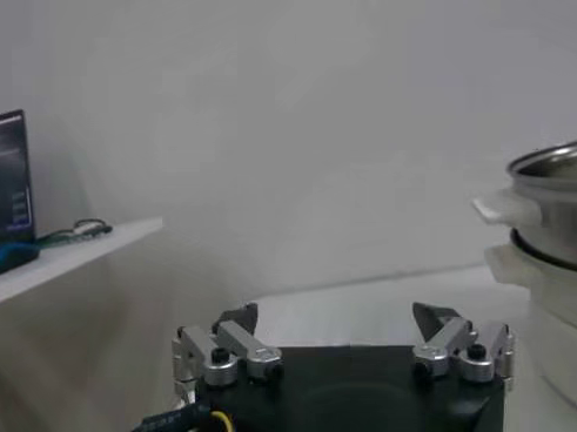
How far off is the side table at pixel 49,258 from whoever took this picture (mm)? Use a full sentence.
Relative to the camera, the side table at pixel 49,258 sits at a depth of 536 millimetres.
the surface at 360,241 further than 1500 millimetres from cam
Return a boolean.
False
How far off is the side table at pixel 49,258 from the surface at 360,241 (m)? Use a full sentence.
The actual distance between the surface at 360,241 and the side table at pixel 49,258 is close to 0.497 metres.
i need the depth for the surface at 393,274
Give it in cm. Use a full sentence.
The surface at 393,274 is at a depth of 73.0 centimetres.
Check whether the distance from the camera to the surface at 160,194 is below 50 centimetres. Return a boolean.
False
